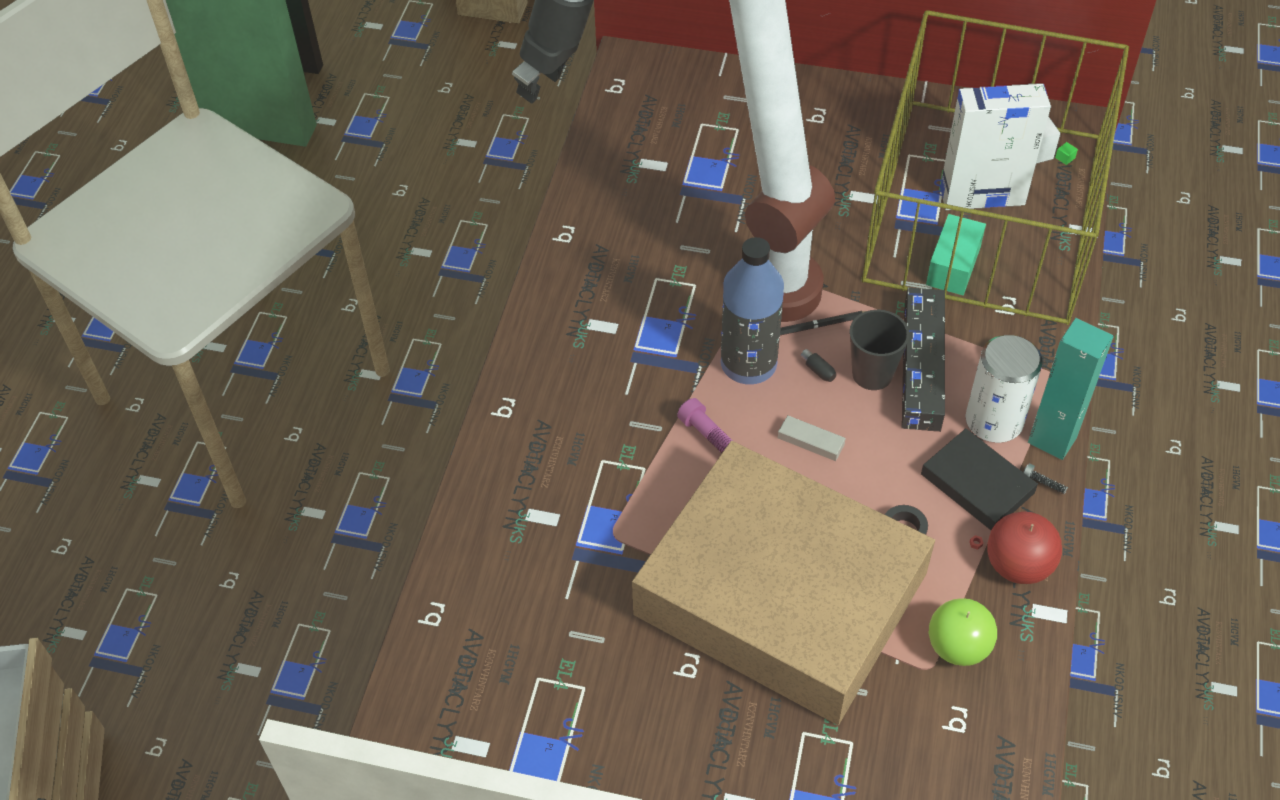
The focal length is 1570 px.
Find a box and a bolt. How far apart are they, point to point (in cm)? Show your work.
Box: at (1069, 388), depth ≈ 167.9 cm
Bolt: at (703, 423), depth ≈ 178.1 cm
Offset in the image plane ≈ 38.9 cm
Depth offset = 178.1 - 167.9 = 10.2 cm
Straight-line distance = sqrt(offset in the image plane^2 + depth offset^2) = sqrt(38.9^2 + 10.2^2) = 40.2 cm
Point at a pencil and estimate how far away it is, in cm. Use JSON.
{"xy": [819, 323], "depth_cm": 188.4}
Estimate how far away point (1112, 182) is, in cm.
331.3
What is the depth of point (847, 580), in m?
1.603
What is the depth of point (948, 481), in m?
1.733
